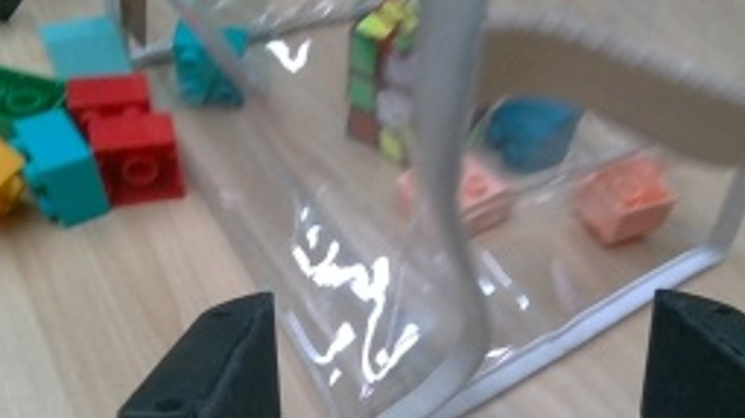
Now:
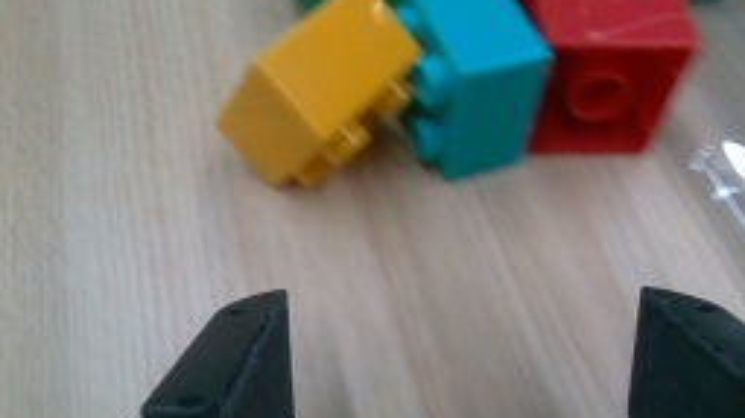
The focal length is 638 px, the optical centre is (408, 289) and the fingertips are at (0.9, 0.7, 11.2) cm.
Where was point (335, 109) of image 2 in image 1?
out of view
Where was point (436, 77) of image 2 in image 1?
[31, 174]
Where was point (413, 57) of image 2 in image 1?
[17, 165]
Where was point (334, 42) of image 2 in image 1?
out of view
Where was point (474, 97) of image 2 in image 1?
[57, 183]
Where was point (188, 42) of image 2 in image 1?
out of view
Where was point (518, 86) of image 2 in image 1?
[81, 174]
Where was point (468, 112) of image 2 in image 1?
[58, 190]
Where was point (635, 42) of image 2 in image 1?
[143, 144]
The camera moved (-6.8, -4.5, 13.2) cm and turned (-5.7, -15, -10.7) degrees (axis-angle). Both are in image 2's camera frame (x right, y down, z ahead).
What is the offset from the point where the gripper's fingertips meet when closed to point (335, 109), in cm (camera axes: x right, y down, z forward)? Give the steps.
Match in image 1: out of view, so can't triangulate
Depth by eye ≈ 11.8 cm
Right of the camera = (x − centre x) × depth / focal length = (335 − 408) × 11.8 / 638 = -1.4 cm
Down from the camera = (y − centre y) × depth / focal length = (109 − 289) × 11.8 / 638 = -3.3 cm
From the fingertips = (right, down, depth) − fingertips = (-1.4, -3.3, 11.8) − (0.9, 0.7, 11.2) = (-2.3, -4.0, 0.6) cm
Is that point where the fingertips would close? no
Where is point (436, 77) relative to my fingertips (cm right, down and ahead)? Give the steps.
Match in image 1: (31, 174)
Lens distortion: small
Corrected for the turn = (31, 174) rotated by (5.7, 15, 10.7) degrees = (253, 74)
Parallax in x = 253 − 436 = -183 px
Pixels from centre = 253 − 408 = -155 px
Depth = (focal length × move right − pixels from centre × move ahead) / parallax = (638 × (-6.8) − (-155) × 13.2) / (-183) = (-4338.4 − (-2046)) / (-183) = -2292.4 / (-183) = 12.5 cm
Right of the camera = (x − centre x) × depth / focal length = (436 − 408) × 12.5 / 638 = 0.5 cm
Down from the camera = (y − centre y) × depth / focal length = (77 − 289) × 12.5 / 638 = -4.2 cm
From the fingertips = (right, down, depth) − fingertips = (0.5, -4.2, 12.5) − (0.9, 0.7, 11.2) = (-0.4, -4.9, 1.3) cm
Is that point where the fingertips would close? no
